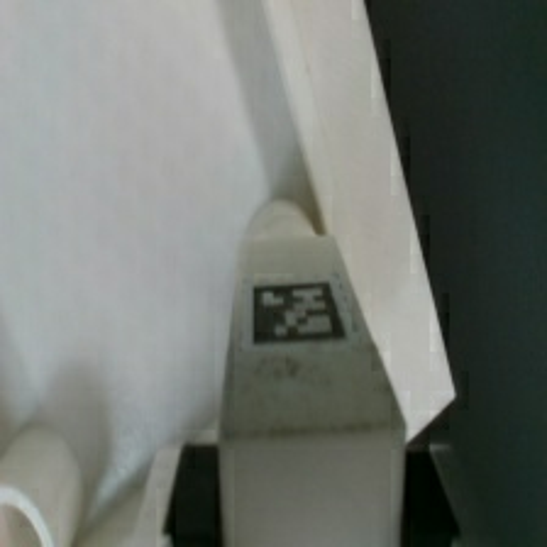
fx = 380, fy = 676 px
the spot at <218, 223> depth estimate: 5.9 inches.
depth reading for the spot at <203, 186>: 5.9 inches.
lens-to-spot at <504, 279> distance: 6.4 inches.
